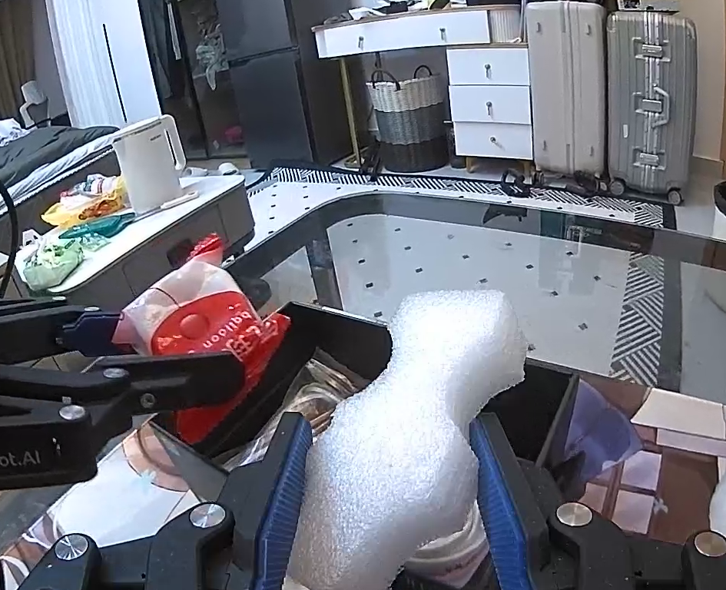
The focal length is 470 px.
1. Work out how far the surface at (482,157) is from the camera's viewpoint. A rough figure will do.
The distance from the camera to the surface at (482,157) is 201 cm.
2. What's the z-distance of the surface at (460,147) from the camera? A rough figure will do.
In camera coordinates, the surface at (460,147) has a depth of 195 cm.
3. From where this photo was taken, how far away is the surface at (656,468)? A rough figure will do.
The distance from the camera to the surface at (656,468) is 22 cm.
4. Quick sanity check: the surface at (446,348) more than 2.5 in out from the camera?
Yes
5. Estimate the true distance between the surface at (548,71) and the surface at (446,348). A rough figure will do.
The surface at (548,71) and the surface at (446,348) are 180 cm apart.
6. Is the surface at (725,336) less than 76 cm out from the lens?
Yes
